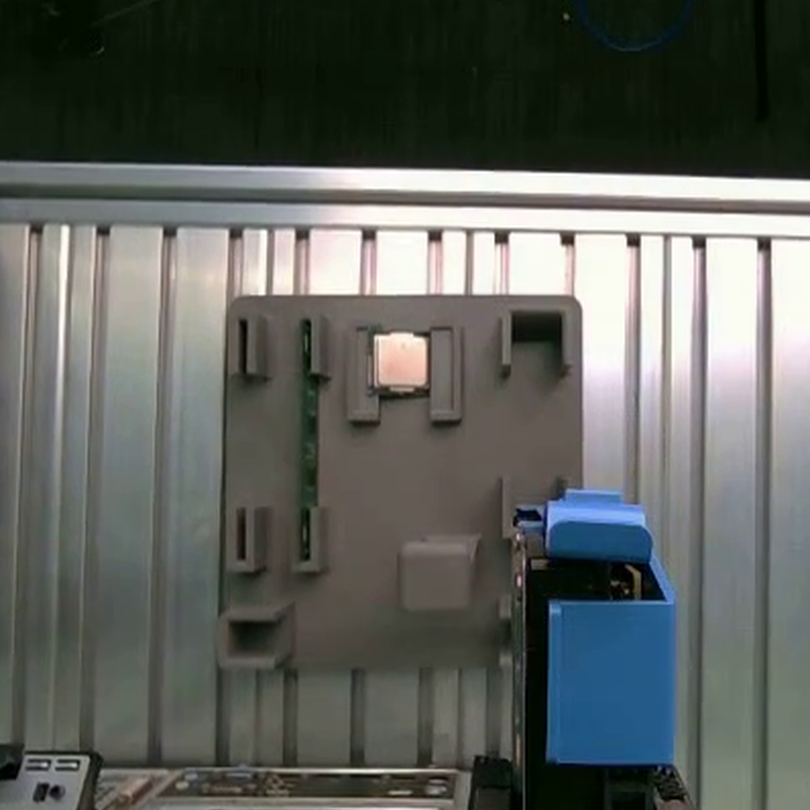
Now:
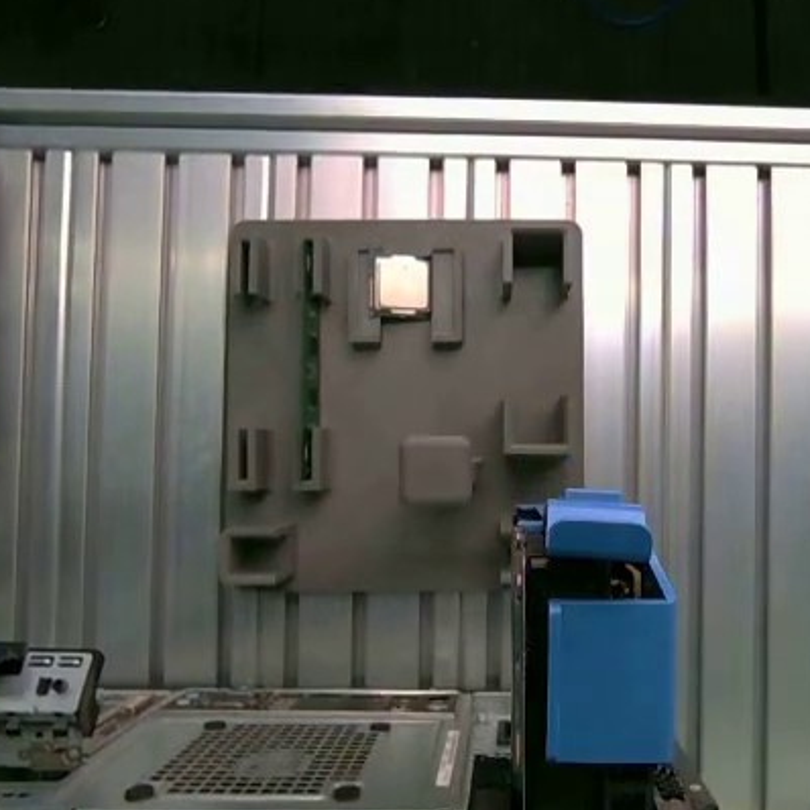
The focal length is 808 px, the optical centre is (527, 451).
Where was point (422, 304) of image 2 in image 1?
[420, 381]
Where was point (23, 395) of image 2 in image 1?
[21, 471]
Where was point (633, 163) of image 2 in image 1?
[633, 236]
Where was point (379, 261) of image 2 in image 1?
[377, 338]
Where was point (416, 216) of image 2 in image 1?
[414, 291]
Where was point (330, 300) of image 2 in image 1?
[329, 377]
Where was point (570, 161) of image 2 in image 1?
[570, 234]
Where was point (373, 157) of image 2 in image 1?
[371, 230]
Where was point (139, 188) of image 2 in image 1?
[136, 262]
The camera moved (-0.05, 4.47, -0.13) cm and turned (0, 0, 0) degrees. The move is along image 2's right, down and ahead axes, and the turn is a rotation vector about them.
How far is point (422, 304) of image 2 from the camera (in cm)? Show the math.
Same point in image 1: (420, 381)
Lens distortion: small
Corrected for the turn = (420, 381) rotated by (0, 0, 0) degrees = (420, 381)
Parallax in y = 381 - 304 = 77 px
Pixels from centre = 381 - 451 = -70 px
Depth = (focal length * move down - pixels from centre * move ahead) / parallax = (808 * 4.47 - (-70) * (-0.13)) / 77 = (3611.76 - 9.1) / 77 = 3602.66 / 77 = 46.8 cm
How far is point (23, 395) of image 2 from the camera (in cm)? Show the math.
Same point in image 1: (21, 471)
Lens distortion: small
Corrected for the turn = (21, 471) rotated by (0, 0, 0) degrees = (21, 471)
Parallax in y = 471 - 395 = 76 px
Pixels from centre = 471 - 451 = 20 px
Depth = (focal length * move down - pixels from centre * move ahead) / parallax = (808 * 4.47 - 20 * (-0.13)) / 76 = (3611.76 - (-2.6)) / 76 = 3614.36 / 76 = 47.6 cm
